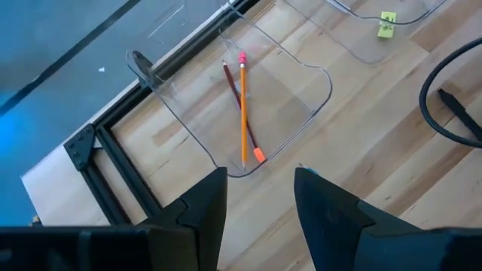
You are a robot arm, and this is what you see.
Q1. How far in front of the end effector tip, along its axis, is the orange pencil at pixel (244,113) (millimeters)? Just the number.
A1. 286

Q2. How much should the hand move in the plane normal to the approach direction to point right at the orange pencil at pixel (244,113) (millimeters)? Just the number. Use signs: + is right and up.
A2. (-9, -42)

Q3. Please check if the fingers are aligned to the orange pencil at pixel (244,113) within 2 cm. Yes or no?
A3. no

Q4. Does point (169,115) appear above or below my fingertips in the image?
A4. above

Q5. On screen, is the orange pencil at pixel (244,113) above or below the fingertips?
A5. above

